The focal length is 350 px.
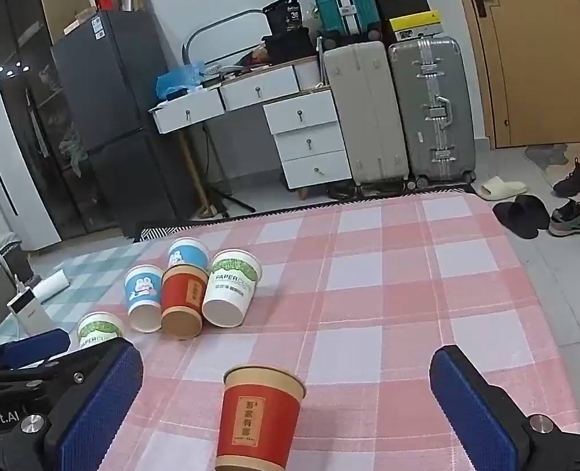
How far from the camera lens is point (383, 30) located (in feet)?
5.041

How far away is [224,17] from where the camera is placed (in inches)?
75.84

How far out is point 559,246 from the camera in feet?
3.528

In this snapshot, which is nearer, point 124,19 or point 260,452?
point 260,452

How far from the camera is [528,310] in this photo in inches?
12.38

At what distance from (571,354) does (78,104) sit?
269.0cm

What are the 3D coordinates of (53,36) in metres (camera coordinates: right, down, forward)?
(-1.587, -1.368, 1.684)

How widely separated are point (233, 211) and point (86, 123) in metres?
1.150

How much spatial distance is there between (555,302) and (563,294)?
5.6 centimetres

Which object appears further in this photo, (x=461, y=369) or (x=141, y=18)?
(x=141, y=18)

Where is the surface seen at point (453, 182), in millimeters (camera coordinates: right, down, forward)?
(867, -287, 1708)

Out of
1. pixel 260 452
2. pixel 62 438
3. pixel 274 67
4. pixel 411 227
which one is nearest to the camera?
pixel 62 438

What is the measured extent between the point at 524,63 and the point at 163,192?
2.548 metres

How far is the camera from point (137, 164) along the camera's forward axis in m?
1.991

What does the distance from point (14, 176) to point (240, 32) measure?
224.1 cm

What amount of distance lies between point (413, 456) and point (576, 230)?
137.2 centimetres

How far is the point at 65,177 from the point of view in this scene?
2302 millimetres

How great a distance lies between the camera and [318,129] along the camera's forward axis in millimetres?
1752

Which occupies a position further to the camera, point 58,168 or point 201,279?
point 58,168

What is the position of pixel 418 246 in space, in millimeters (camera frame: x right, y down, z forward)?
(185, 15, 485)

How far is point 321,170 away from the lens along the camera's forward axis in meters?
1.880

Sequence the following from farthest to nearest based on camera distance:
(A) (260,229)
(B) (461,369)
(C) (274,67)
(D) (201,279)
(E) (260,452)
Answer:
(C) (274,67), (A) (260,229), (D) (201,279), (E) (260,452), (B) (461,369)

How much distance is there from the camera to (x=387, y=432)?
0.827 feet
